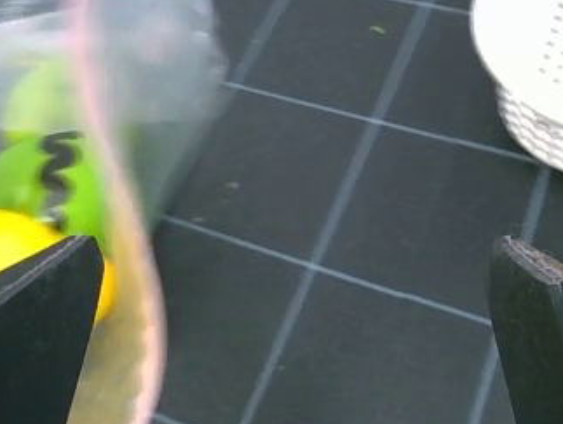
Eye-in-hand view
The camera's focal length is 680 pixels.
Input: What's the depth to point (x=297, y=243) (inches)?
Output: It's roughly 15.9 inches from the lens.
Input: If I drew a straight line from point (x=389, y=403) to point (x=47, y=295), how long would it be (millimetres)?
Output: ~260 millimetres
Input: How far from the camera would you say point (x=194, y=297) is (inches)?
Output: Around 15.7 inches.
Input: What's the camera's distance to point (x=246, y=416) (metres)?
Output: 0.360 metres, roughly.
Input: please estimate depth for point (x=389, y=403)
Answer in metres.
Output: The depth is 0.352 metres.
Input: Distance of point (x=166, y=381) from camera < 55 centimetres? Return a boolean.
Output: true
